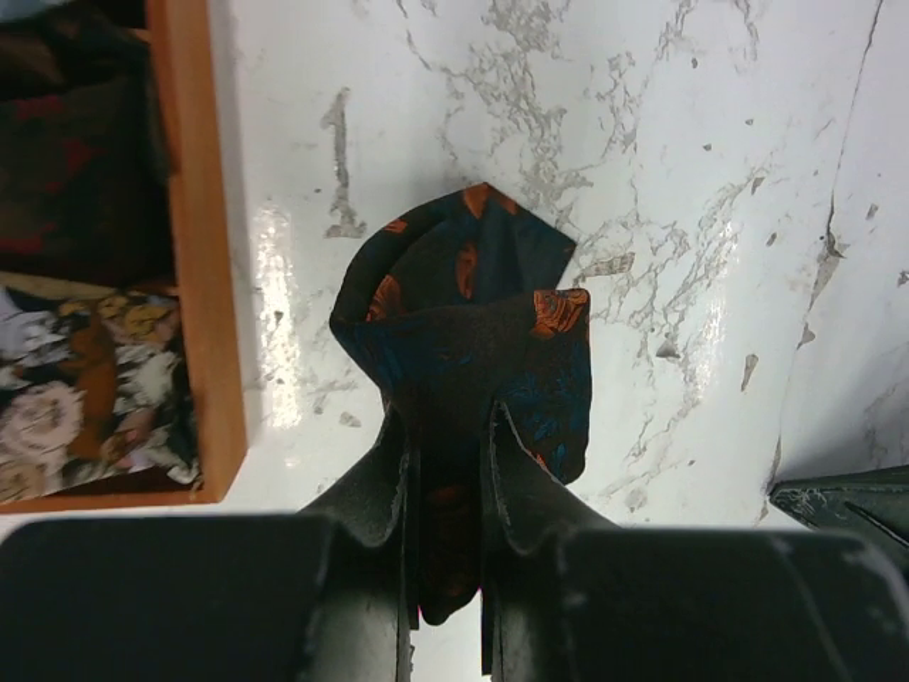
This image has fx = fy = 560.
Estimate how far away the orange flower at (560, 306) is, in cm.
16.8
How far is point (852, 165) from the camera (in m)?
0.273
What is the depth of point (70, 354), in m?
0.168
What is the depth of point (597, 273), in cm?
27.1
